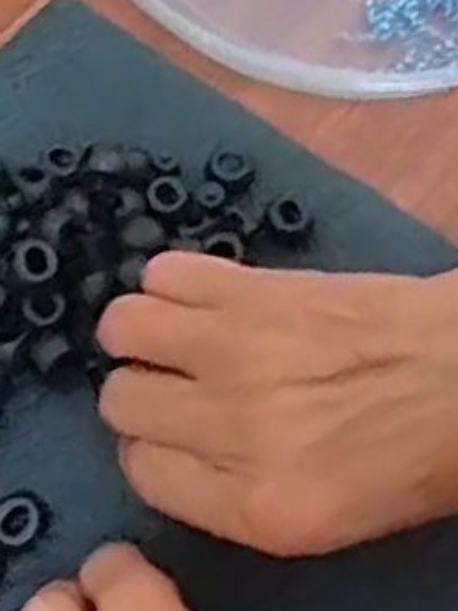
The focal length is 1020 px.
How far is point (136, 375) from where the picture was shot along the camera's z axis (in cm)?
28.6

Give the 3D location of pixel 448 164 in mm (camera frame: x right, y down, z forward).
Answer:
(84, -53, 386)

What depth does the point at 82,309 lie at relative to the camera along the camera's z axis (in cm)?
34.2

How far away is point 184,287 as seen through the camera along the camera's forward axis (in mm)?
284

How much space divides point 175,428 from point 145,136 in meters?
0.135

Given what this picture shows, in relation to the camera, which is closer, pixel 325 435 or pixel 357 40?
pixel 325 435

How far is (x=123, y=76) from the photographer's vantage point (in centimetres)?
38.4

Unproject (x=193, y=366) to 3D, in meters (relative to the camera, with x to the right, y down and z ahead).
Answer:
(-0.009, 0.016, 0.275)

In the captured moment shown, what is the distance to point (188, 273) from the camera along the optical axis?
0.287 meters

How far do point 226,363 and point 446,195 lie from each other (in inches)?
5.90

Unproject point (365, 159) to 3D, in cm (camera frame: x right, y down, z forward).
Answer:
(5.1, -5.5, 38.0)

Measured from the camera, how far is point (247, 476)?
0.260 m

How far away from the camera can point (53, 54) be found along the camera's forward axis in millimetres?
389

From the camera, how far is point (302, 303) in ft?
0.896

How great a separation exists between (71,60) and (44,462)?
5.94 inches

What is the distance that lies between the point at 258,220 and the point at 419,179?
0.230ft

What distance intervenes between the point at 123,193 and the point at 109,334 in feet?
0.237

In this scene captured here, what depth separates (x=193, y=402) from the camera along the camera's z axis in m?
0.274

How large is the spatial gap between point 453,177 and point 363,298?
5.08 inches

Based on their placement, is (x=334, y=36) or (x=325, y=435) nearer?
(x=325, y=435)
